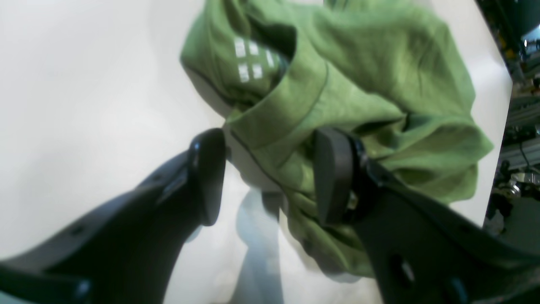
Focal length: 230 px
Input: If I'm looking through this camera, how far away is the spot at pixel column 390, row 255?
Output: Roughly 7 centimeters.
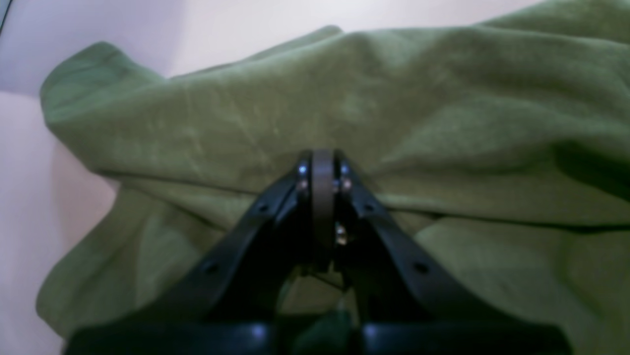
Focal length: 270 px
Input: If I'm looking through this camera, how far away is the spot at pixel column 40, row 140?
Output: Roughly 16 centimeters.
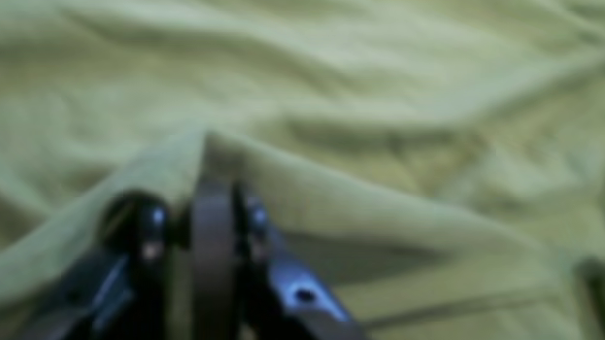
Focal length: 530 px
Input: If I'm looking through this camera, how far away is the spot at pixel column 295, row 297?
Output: Roughly 8 centimeters.
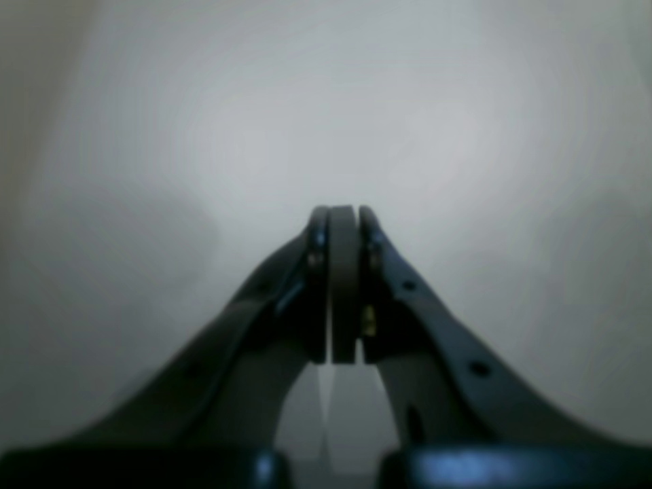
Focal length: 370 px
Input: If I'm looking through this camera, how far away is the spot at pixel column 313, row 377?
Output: Roughly 16 centimeters.
